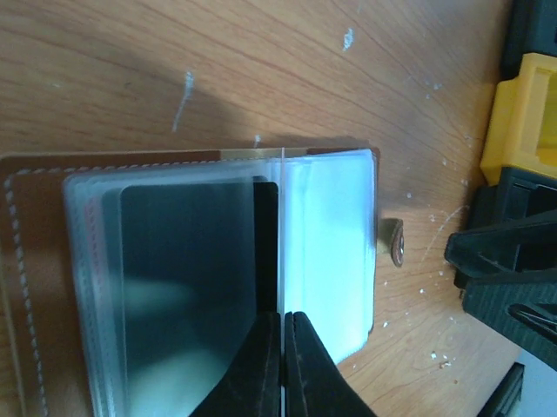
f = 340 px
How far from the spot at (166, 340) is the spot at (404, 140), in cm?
It comes to 18.2 centimeters.
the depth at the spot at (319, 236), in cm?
Depth: 13.5 centimeters.
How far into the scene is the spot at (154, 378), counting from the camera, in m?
Depth: 0.092 meters.
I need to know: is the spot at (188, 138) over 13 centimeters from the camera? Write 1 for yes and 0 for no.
0
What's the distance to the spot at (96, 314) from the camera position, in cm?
Estimated at 8.2 centimeters.
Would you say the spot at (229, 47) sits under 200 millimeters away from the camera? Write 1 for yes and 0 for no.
1
